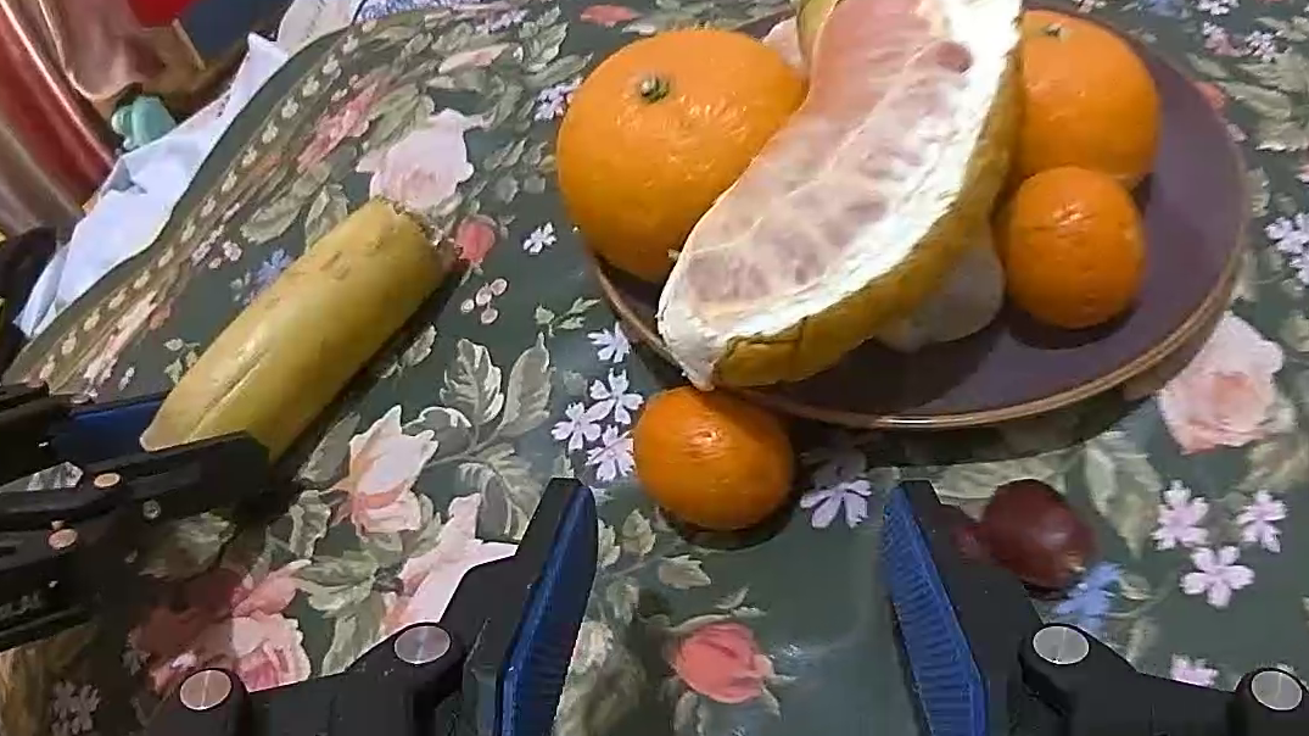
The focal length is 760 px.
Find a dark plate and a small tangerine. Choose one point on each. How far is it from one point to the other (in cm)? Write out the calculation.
Dark plate: pixel (1207, 291), depth: about 15.1 cm
Small tangerine: pixel (712, 456), depth: about 14.6 cm
Difference in the image plane: about 11.9 cm
Depth difference = 15.1 - 14.6 = 0.5 cm
Straight-line distance = sqrt(difference in the image plane^2 + depth difference^2) = sqrt(11.9^2 + 0.5^2) = 11.9 cm
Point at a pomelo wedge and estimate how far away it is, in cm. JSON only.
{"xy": [855, 206], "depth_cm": 13.5}
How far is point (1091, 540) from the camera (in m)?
0.129
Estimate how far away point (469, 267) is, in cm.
22.7
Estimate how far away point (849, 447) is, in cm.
16.7
